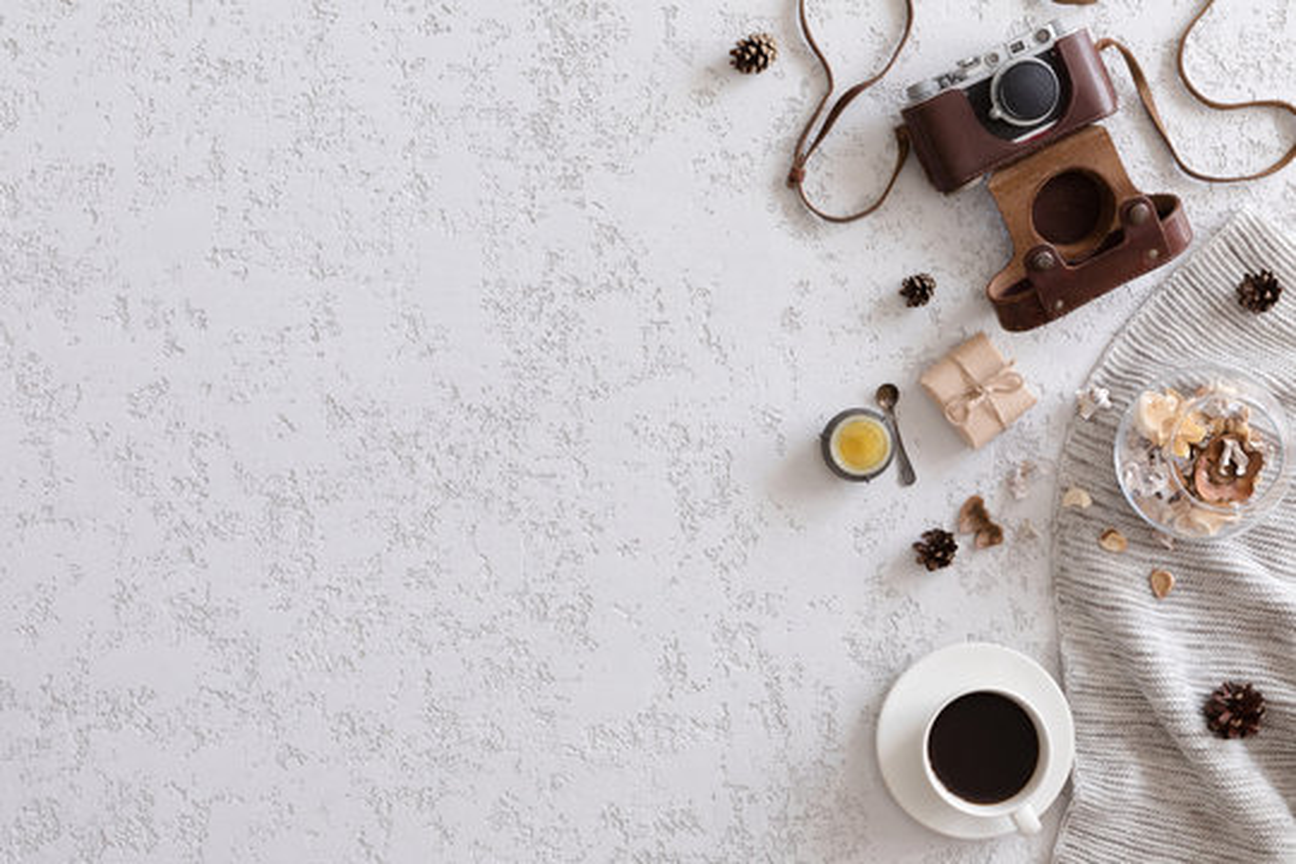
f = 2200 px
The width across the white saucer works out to 0.14 m.
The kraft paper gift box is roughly 0.06 m across.
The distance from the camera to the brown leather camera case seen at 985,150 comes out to 1.49 m.
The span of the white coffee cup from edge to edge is 0.08 m.
